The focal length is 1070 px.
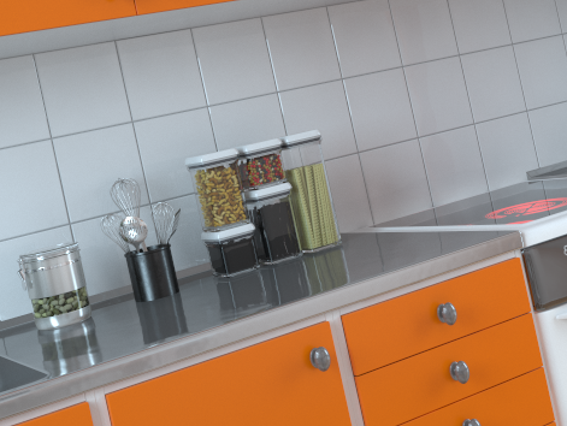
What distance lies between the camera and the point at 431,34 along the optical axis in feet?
9.03

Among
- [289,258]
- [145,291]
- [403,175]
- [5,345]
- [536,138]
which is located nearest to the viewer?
[5,345]

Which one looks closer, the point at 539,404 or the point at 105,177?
the point at 539,404

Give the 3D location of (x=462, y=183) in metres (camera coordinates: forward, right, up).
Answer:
(2.79, 0.47, 0.08)

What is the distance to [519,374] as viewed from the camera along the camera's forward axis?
200 cm

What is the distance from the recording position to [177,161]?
241 cm

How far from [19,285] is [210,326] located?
0.67 m

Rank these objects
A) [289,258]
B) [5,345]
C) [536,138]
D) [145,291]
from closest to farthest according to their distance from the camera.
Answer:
[5,345] < [145,291] < [289,258] < [536,138]

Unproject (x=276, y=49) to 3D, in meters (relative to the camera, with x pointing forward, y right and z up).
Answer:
(2.53, -0.02, 0.39)

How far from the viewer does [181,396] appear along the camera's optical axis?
1681 mm

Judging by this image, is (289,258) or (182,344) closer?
(182,344)

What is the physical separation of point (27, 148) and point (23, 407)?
2.67 feet

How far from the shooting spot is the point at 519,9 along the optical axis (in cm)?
290

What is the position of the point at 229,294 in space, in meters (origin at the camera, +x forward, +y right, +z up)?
(2.01, -0.10, -0.15)

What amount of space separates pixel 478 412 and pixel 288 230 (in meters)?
0.58

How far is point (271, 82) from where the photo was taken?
2526 millimetres

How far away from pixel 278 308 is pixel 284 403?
15 cm

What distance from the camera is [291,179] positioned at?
233 centimetres

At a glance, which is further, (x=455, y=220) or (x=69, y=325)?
(x=455, y=220)

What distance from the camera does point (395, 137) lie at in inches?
106

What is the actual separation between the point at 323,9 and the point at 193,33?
0.36 meters

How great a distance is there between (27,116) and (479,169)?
1.20 m

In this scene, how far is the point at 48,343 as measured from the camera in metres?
1.91
